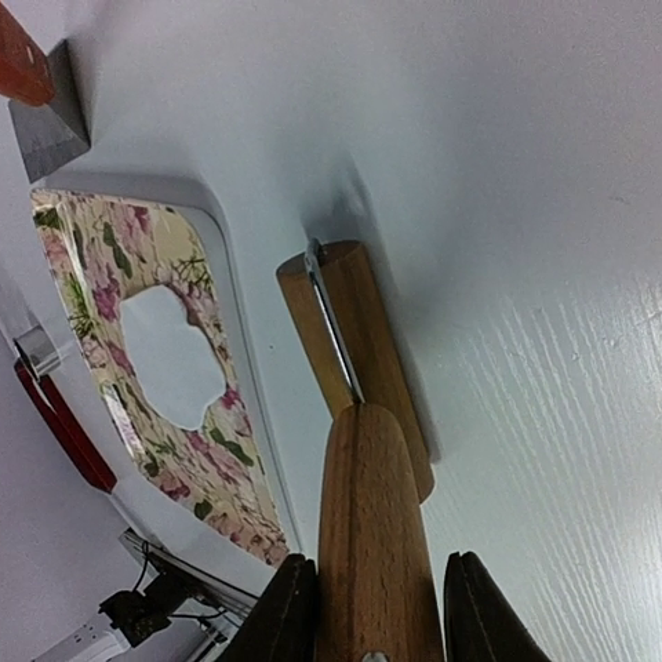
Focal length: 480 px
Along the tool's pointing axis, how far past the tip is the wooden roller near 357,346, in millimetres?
The wooden roller near 357,346: 73 mm.
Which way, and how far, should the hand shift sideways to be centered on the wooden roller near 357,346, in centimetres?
1.2 cm left, roughly.
